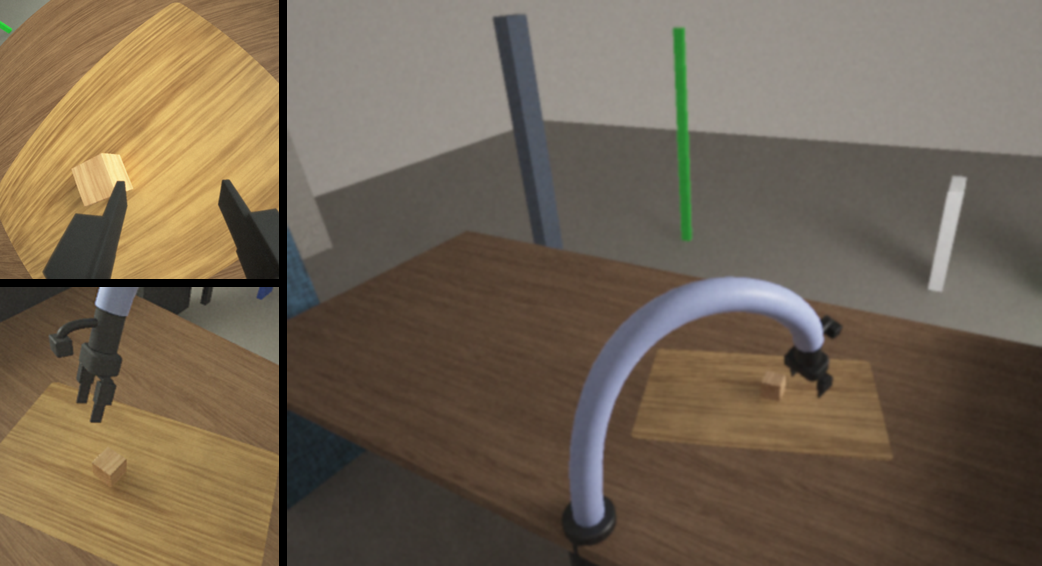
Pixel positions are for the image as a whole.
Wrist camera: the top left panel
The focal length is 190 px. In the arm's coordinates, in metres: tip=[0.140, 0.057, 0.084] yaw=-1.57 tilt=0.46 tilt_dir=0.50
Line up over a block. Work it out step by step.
Block: pixel (100, 177)
Where the gripper would land: (185, 181)
Offset right in the image ≈ -0.075 m
Offset up in the image ≈ 0.005 m
Image right, in the arm's axes = (cos(yaw), sin(yaw)) = (cos(-1.57), sin(-1.57)) = (0.001, -1.000)
Image up, in the arm's axes = (-sin(yaw), cos(yaw)) = (1.000, 0.001)
Move = offset right · image right + offset up · image up = -0.075 · (0.001, -1.000) + 0.005 · (1.000, 0.001) = (0.005, 0.075) m
Target = tip + move = (0.140, 0.057) + (0.005, 0.075) = (0.145, 0.132) m
Length of the move = √(0.005² + 0.075²) = 0.075 m
Lined up to begin with (within 0.02 m)? 0.075 ≥ 0.02, so no
